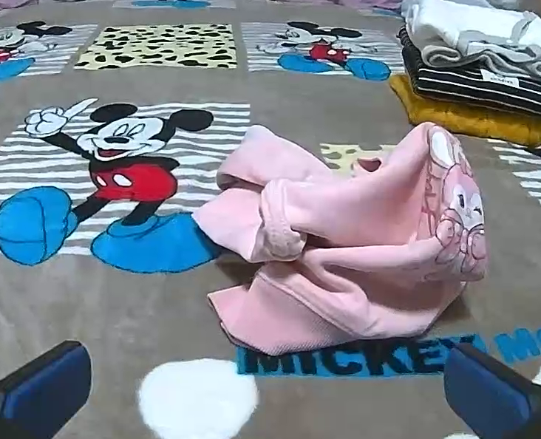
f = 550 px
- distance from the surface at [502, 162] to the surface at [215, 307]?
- ~40.4cm
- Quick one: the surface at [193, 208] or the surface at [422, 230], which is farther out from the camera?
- the surface at [193, 208]
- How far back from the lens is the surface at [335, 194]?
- ~32.8cm
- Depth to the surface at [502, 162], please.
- ~60.1cm
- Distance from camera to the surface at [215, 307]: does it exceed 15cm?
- yes
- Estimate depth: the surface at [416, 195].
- ~34.4cm
